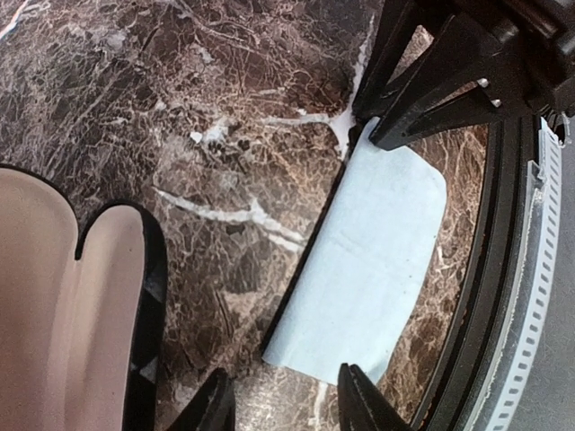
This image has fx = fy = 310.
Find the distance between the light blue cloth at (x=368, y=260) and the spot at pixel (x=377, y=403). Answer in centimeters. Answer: Approximately 8.9 centimeters
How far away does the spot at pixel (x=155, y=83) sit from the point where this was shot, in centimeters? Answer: Approximately 13.5 centimeters
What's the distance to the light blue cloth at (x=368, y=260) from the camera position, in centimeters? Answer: Approximately 14.9 centimeters
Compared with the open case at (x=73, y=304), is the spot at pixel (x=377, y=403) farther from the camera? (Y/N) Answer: N
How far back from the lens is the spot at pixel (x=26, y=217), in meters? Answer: Approximately 0.091 meters
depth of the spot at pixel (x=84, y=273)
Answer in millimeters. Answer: Approximately 108 millimeters
